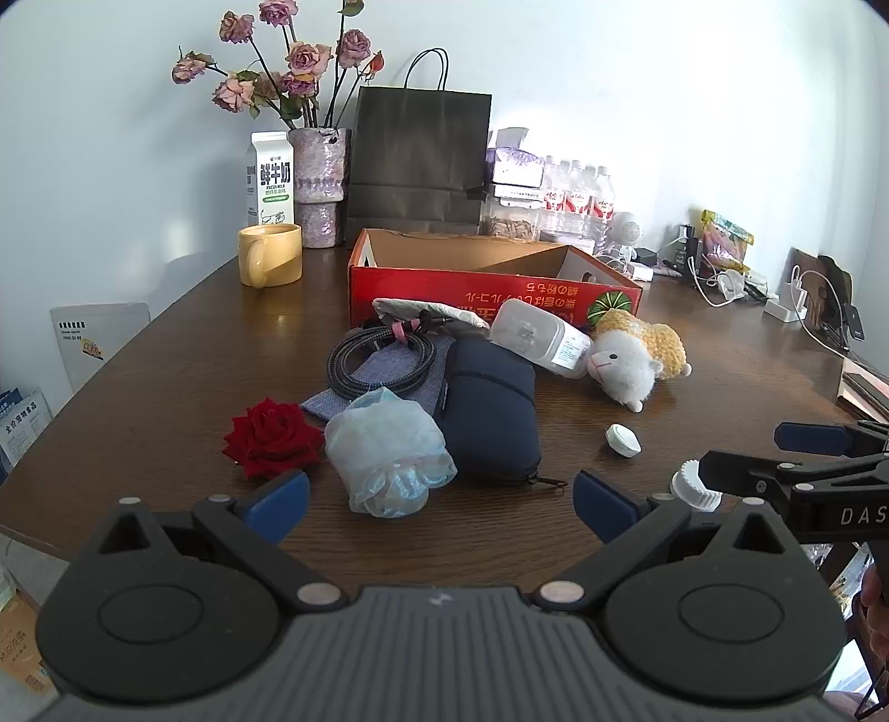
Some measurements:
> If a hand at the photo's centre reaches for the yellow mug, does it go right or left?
left
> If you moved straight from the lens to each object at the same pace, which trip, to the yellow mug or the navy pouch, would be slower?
the yellow mug
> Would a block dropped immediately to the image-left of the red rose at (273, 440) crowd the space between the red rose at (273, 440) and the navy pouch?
no
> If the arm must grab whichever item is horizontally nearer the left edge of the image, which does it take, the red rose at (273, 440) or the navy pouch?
the red rose
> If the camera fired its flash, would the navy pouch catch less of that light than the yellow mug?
no
